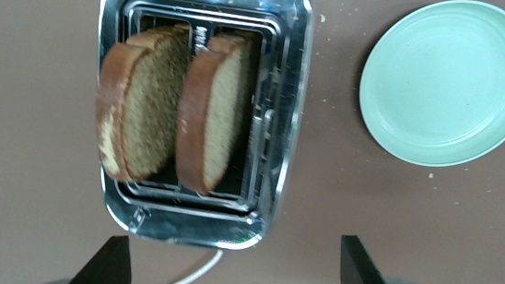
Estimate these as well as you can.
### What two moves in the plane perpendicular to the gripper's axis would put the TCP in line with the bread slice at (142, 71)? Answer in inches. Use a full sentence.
In the gripper frame, pointing the fingers straight at the bread slice at (142, 71) calls for a shift of 2.5 in left and 3.1 in up.

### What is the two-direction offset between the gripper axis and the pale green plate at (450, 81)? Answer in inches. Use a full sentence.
The sideways and vertical offset from the gripper's axis to the pale green plate at (450, 81) is 9.4 in right and 2.8 in up.

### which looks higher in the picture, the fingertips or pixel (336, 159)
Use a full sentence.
In the picture, pixel (336, 159) appears higher than the fingertips.

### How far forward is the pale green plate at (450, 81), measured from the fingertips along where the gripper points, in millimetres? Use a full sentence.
The approach-axis offset between the TCP and the pale green plate at (450, 81) is 268 mm.

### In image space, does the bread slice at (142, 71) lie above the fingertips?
Yes.

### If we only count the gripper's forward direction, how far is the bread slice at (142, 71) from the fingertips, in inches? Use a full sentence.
The forward offset of the bread slice at (142, 71) from the gripper's fingertips along the gripper's axis is 2.8 in.

